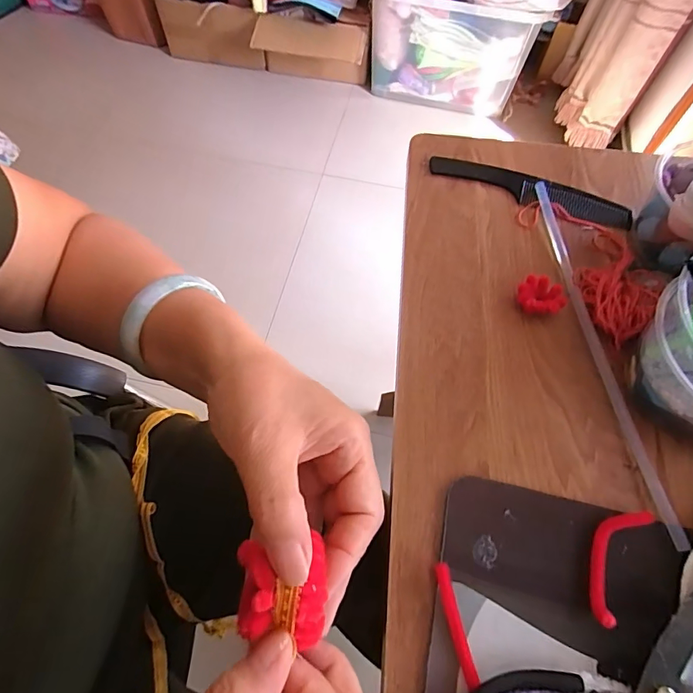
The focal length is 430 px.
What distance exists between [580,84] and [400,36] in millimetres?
557

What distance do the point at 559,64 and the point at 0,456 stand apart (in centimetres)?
179.1

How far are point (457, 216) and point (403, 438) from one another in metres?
0.202

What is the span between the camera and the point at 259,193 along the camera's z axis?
145.1 cm

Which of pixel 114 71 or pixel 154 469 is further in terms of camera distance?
pixel 114 71

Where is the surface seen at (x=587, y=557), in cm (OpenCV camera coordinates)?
(13.9, 12.2, 25.0)

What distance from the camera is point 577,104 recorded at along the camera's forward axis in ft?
4.206

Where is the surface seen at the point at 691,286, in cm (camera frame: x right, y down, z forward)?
(19.5, -3.4, 24.4)

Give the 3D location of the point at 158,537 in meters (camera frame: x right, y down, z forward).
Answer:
(-0.161, 0.164, 0.371)

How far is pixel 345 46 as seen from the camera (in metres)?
1.386

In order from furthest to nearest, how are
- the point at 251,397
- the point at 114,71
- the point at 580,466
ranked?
1. the point at 114,71
2. the point at 580,466
3. the point at 251,397

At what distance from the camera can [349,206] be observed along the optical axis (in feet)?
4.568

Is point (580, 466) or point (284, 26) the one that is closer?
point (580, 466)

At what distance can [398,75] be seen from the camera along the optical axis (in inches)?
56.02

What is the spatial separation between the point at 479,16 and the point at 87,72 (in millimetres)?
1431

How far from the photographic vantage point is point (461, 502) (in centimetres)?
26.5

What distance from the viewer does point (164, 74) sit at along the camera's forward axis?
1627 millimetres

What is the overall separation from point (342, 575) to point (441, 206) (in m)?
0.306

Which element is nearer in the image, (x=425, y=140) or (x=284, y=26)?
(x=425, y=140)

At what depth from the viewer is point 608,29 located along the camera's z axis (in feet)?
3.849

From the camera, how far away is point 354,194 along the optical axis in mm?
1370

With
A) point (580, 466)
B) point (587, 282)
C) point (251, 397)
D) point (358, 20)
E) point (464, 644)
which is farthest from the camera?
point (358, 20)
